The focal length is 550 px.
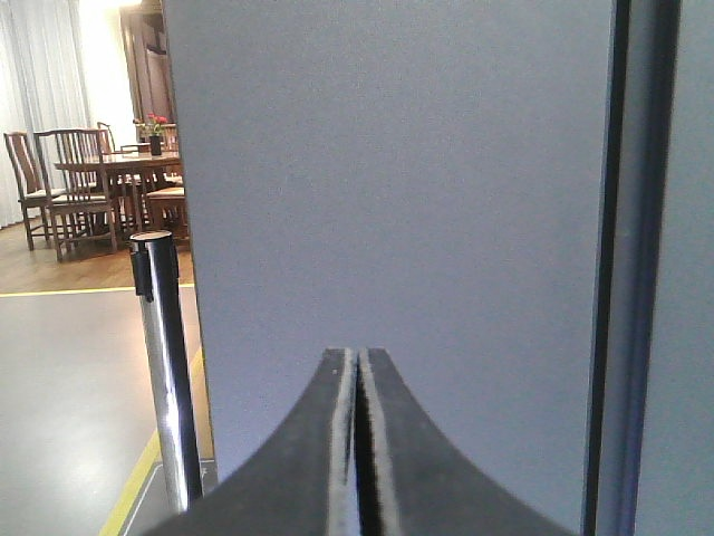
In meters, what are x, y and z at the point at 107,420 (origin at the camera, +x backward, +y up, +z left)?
(-2.149, -0.663, 0.956)

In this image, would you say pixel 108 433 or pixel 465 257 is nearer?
pixel 465 257

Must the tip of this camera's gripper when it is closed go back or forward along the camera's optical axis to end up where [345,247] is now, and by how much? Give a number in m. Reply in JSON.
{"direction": "forward", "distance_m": 0.405}

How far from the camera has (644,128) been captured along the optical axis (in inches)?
18.26

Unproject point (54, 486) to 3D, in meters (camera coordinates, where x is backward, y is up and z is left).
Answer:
(-1.761, -0.752, 0.952)

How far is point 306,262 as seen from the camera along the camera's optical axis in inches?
20.69

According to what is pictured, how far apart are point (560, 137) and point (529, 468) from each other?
34.2 centimetres

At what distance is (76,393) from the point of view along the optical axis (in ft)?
7.953

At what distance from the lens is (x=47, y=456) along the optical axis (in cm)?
194.6

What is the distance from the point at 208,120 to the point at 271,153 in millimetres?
62

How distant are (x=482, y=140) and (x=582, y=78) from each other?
0.314ft

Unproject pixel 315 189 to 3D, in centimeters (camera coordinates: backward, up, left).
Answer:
(-51.2, 5.5, 3.8)

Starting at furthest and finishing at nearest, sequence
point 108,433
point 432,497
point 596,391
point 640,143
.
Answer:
point 108,433
point 596,391
point 640,143
point 432,497

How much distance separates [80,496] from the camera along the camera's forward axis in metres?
1.694

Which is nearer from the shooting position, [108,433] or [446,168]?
[446,168]

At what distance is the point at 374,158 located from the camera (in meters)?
0.509

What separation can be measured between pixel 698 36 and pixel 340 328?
1.265ft

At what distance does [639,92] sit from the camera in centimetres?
45.5

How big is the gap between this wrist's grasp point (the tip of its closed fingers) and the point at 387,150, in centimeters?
40.7

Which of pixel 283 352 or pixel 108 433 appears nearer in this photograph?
pixel 283 352

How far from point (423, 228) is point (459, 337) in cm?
11.7

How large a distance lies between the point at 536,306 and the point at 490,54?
0.241 meters

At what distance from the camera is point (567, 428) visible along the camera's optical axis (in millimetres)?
577

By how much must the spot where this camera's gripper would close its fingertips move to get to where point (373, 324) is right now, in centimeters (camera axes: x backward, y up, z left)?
(-42.2, -4.5, -1.7)

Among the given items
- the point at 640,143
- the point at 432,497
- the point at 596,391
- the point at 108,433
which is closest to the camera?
the point at 432,497

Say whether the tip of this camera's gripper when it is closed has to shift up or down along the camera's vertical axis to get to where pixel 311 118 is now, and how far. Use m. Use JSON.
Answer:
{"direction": "up", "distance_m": 0.146}

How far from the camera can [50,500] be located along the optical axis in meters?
1.684
